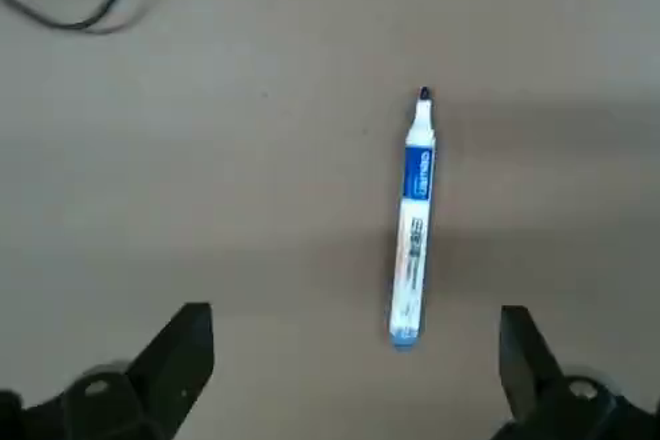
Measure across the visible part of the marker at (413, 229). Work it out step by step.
Actual span ≈ 13.9 cm
Endpoints: (403, 347), (425, 88)
Apparent span = sqrt((425 - 403)^2 + (347 - 88)^2) = 260 px
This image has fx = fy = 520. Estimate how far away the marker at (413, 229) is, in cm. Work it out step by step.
Distance from the camera = focal length * actual span / apparent span = 520 * 13.9 / 260 = 27.8 cm
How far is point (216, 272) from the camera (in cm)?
28.2
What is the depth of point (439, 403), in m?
0.29
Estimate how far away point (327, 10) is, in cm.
26.9
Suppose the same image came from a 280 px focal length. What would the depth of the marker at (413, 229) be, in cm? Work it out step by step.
Distance from the camera = focal length * actual span / apparent span = 280 * 13.9 / 260 = 15.0 cm
